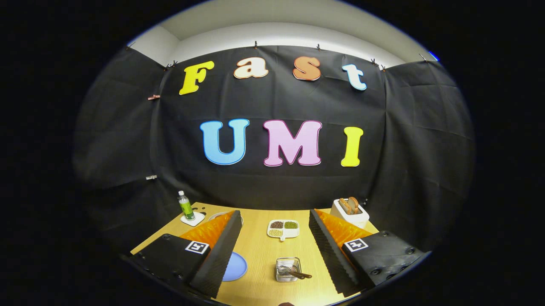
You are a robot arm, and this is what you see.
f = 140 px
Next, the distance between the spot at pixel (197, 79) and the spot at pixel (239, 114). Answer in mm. 502 millimetres
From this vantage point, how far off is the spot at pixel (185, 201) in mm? 601 millimetres
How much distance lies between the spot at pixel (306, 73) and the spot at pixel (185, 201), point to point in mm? 1202 millimetres
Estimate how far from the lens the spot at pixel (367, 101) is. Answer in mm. 830 millimetres
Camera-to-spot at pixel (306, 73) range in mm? 793 millimetres
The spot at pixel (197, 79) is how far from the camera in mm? 740 millimetres
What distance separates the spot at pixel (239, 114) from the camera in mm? 805 millimetres
